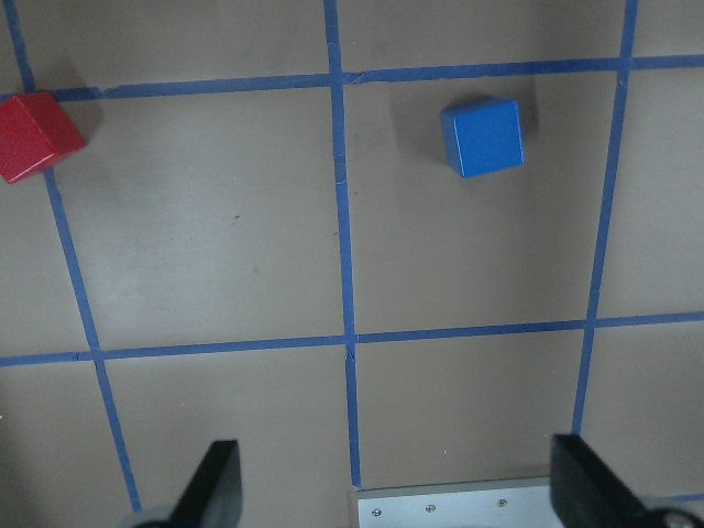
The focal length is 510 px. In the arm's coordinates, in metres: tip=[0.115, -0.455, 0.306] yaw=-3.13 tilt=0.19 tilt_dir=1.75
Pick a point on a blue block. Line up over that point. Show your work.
Blue block: pixel (480, 129)
Where the gripper would land: (355, 227)
Gap right in the picture ≈ 0.094 m
Gap up in the picture ≈ 0.084 m
Picture right, in the arm's axes = (cos(yaw), sin(yaw)) = (cos(-3.13), sin(-3.13)) = (-1.000, -0.012)
Picture up, in the arm's axes = (-sin(yaw), cos(yaw)) = (0.012, -1.000)
Move = gap right · picture right + gap up · picture up = 0.094 · (-1.000, -0.012) + 0.084 · (0.012, -1.000) = (-0.093, -0.085) m
New position = tip + move = (0.115, -0.455) + (-0.093, -0.085) = (0.022, -0.540) m
Distance to move = √((-0.093)² + (-0.085)²) = 0.126 m
Already lined up (within 0.02 m)? 0.126 ≥ 0.02, so no
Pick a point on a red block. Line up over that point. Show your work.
Red block: pixel (37, 134)
Where the gripper would land: (355, 227)
Gap right in the picture ≈ -0.233 m
Gap up in the picture ≈ 0.090 m
Picture right, in the arm's axes = (cos(yaw), sin(yaw)) = (cos(-3.13), sin(-3.13)) = (-1.000, -0.012)
Picture up, in the arm's axes = (-sin(yaw), cos(yaw)) = (0.012, -1.000)
Move = gap right · picture right + gap up · picture up = -0.233 · (-1.000, -0.012) + 0.090 · (0.012, -1.000) = (0.234, -0.087) m
New position = tip + move = (0.115, -0.455) + (0.234, -0.087) = (0.349, -0.542) m
Distance to move = √(0.234² + (-0.087)²) = 0.250 m
Already lined up (within 0.02 m)? 0.250 ≥ 0.02, so no
